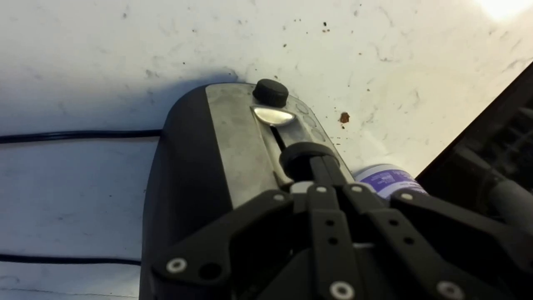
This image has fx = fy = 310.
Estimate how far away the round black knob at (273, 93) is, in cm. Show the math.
Real size ≈ 2.8 cm
Edge pixels: (254, 88), (287, 98)
Size in pixels = sqrt((287 - 254)^2 + (98 - 88)^2) = 34 px
Distance = focal length * real size / size in pixels = 310 * 2.8 / 34 = 25.5 cm
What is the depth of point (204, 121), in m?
0.22
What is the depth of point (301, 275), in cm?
8.4
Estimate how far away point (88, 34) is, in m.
0.23
